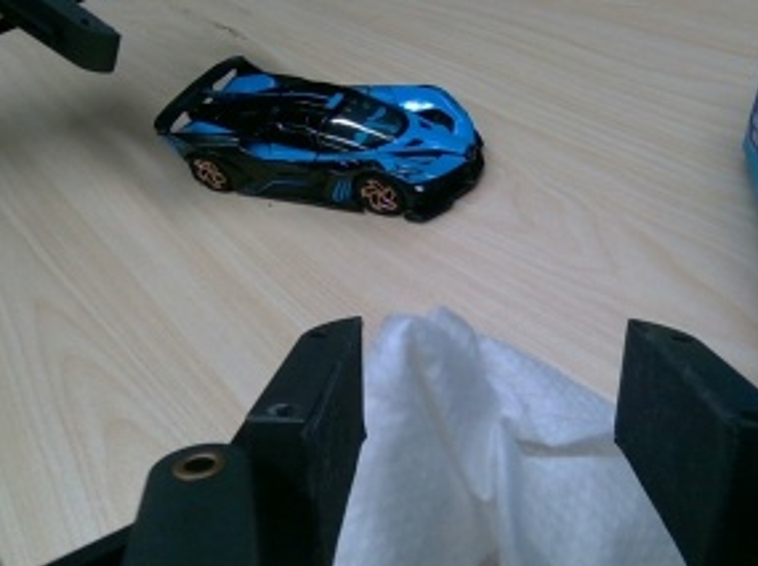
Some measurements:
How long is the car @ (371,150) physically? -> 154 mm.
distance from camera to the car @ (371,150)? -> 246 mm.
